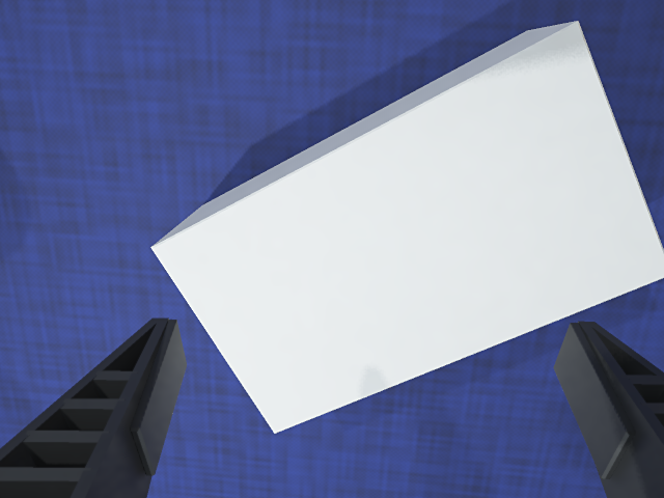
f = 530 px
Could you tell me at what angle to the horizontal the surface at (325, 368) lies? approximately 0 deg
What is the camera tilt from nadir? approximately 20 deg
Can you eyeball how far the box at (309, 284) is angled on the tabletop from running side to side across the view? approximately 28 deg
